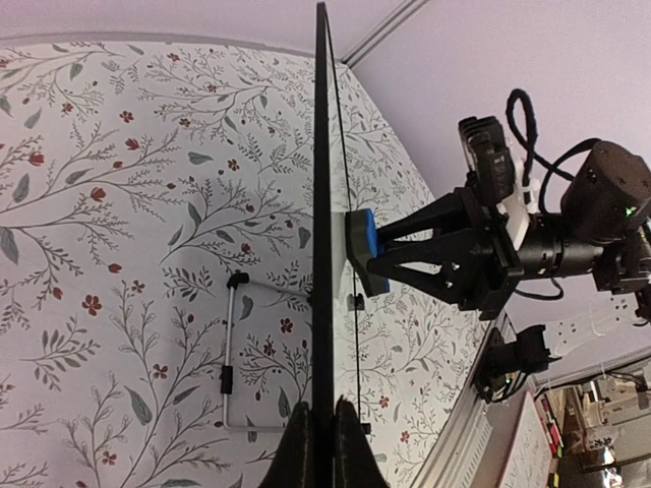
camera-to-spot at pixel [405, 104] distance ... 79.4 centimeters
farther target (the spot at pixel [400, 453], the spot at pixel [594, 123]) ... the spot at pixel [594, 123]
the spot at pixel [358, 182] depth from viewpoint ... 57.3 centimeters
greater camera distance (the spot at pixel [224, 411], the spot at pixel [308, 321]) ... the spot at pixel [308, 321]
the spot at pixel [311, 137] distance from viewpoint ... 53.9 centimeters
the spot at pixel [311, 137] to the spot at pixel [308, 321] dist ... 30.0 centimeters
